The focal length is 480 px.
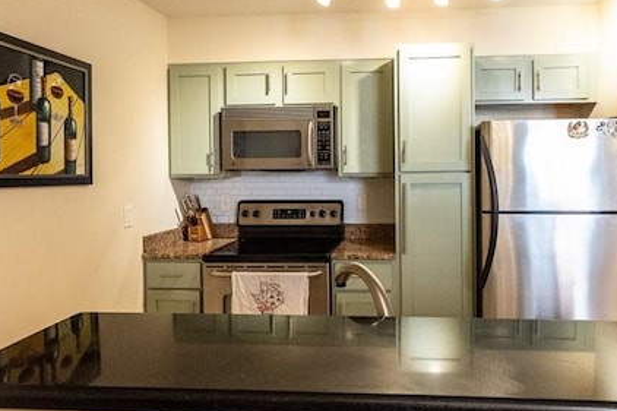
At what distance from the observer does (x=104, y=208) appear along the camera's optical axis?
8.58 ft

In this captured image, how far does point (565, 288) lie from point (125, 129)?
8.29 feet

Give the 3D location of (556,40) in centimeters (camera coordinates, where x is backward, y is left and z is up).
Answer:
(-279, -156, 104)

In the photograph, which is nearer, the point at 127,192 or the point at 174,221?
the point at 127,192

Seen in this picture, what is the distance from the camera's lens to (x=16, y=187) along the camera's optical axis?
201cm

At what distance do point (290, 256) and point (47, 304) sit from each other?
114 cm

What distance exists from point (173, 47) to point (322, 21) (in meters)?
1.02

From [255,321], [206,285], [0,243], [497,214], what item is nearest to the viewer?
[255,321]

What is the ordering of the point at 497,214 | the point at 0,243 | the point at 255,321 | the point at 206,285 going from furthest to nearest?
the point at 206,285, the point at 497,214, the point at 0,243, the point at 255,321

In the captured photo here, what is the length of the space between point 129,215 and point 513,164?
2.14 m

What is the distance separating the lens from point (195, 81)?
3.22 meters

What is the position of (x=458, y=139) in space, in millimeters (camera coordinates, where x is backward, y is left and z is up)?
(-2646, -864, 379)

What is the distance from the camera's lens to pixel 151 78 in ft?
10.1

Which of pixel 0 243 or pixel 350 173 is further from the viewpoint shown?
pixel 350 173

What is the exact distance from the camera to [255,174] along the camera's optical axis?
11.3 ft

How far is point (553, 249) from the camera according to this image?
237 cm

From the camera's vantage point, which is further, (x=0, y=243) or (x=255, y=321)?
(x=0, y=243)

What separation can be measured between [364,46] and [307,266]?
1472 millimetres

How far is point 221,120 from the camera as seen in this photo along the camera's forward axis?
3150mm

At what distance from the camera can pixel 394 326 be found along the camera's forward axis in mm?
1151

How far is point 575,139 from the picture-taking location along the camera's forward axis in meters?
2.29

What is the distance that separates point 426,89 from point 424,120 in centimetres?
18

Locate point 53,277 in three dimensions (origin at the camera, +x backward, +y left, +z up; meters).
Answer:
(-2.25, 1.09, -0.30)
